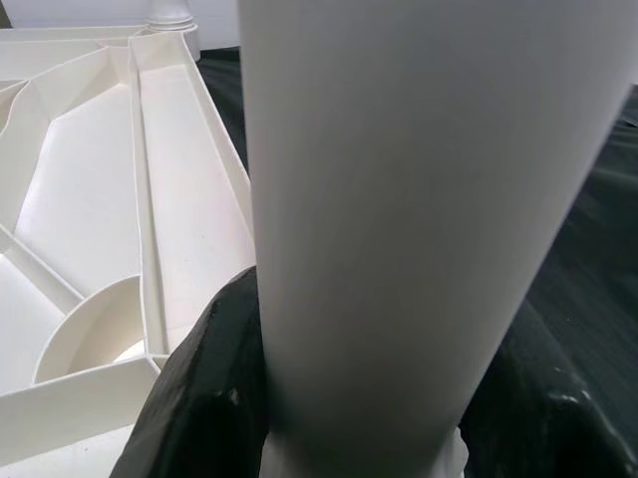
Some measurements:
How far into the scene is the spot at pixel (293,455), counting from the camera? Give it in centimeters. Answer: 6.9 centimeters
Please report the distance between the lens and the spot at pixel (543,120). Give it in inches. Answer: 1.8 inches
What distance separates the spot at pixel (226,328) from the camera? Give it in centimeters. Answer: 6.3 centimeters
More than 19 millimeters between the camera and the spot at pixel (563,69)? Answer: yes
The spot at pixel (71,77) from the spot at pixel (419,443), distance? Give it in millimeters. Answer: 382 millimeters
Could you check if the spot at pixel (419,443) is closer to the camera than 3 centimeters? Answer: no
